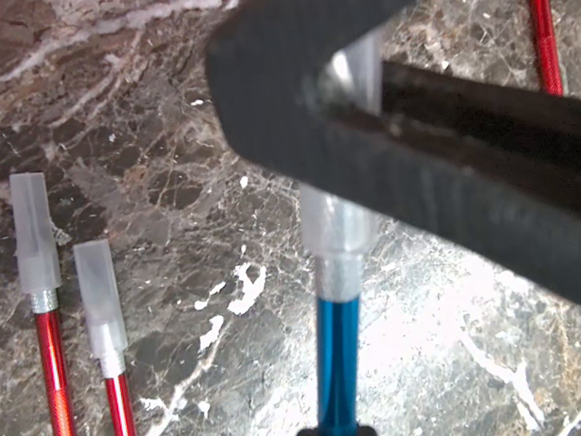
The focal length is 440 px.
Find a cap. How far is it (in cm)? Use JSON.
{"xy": [94, 265], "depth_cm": 16.1}
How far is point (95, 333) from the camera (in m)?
0.162
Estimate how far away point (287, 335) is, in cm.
18.6
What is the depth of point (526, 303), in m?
0.206
